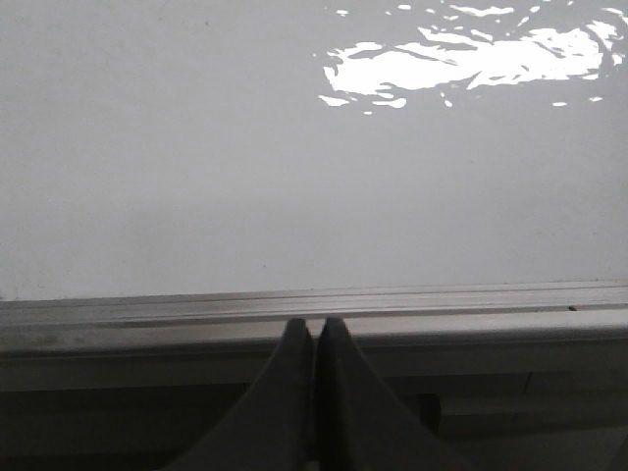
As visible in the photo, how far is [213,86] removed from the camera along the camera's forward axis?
20.2 cm

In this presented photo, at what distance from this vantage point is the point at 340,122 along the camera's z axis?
19.9cm

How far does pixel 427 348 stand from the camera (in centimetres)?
18.3

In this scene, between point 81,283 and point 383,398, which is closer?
point 383,398

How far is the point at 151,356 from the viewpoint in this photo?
178 millimetres

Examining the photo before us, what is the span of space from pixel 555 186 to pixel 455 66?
6.3 cm

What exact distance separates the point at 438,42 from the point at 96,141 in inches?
5.79

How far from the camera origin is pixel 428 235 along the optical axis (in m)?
0.19

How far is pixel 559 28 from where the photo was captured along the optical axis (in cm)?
20.4

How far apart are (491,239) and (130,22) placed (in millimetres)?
174

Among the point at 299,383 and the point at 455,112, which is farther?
the point at 455,112

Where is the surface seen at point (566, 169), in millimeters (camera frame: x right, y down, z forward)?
(100, -19, 194)

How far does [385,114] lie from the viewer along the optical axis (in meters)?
0.20

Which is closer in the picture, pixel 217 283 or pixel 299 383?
pixel 299 383

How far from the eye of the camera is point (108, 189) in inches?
7.73

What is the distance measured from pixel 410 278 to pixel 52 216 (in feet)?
0.47

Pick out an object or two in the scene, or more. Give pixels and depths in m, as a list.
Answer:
- whiteboard (246, 167): 0.197 m

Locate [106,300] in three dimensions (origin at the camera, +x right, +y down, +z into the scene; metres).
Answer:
(-0.080, 0.033, 0.188)
